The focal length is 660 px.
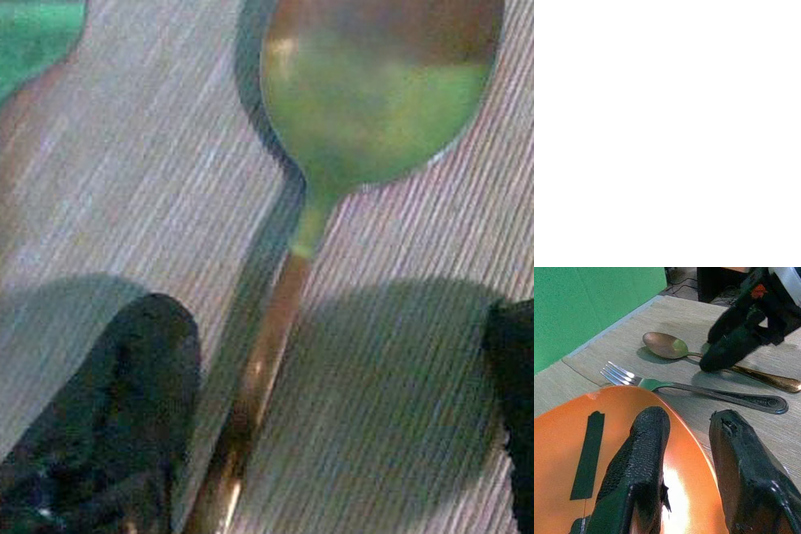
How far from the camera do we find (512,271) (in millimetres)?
106

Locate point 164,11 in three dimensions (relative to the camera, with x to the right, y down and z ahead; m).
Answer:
(-0.019, -0.048, 0.122)

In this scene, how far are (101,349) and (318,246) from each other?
0.04 metres

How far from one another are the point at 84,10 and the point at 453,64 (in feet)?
0.22

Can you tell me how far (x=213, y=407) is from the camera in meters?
0.10

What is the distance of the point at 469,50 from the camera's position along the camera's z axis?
0.11 m

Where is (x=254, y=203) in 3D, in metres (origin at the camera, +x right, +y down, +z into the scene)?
(-0.002, -0.011, 0.112)

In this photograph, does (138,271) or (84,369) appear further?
(138,271)

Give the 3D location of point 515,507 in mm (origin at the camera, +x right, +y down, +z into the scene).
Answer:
(35, 34, 91)

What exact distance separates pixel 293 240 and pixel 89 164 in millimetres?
38

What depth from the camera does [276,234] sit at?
110mm

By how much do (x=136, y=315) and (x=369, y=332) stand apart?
0.120ft

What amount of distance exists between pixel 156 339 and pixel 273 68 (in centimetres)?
5.1

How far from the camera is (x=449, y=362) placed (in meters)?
0.10

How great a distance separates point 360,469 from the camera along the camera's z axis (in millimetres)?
97

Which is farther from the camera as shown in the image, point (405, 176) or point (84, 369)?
point (405, 176)

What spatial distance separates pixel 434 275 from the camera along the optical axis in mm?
106

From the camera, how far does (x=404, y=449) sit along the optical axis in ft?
0.32

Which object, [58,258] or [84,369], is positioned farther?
[58,258]

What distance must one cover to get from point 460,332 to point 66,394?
0.199 ft

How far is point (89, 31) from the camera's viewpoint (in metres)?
0.12
